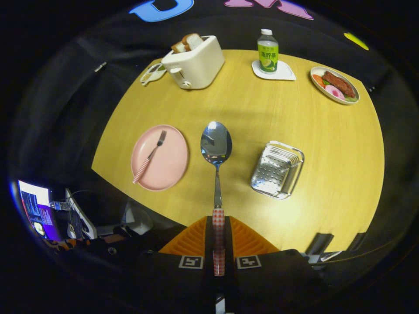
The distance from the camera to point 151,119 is 0.472 meters.
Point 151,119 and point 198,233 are 0.478 meters apart.
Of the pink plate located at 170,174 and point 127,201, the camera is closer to the pink plate located at 170,174.
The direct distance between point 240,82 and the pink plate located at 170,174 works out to 0.395 meters.
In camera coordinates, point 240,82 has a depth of 0.405 meters.
